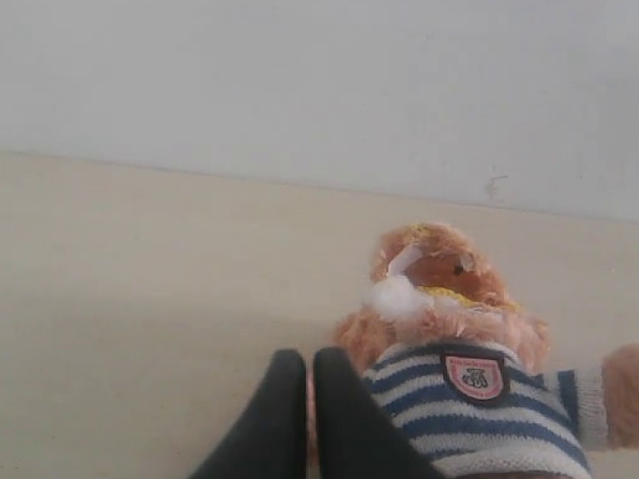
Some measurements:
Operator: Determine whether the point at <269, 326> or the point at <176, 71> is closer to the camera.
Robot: the point at <269, 326>
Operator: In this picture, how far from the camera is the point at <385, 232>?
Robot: 535 mm
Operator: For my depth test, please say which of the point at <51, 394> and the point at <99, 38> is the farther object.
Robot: the point at <99, 38>
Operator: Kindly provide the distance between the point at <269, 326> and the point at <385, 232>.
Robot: 177 mm
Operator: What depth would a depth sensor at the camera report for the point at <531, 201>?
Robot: 597 mm
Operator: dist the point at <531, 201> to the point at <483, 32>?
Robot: 171 mm
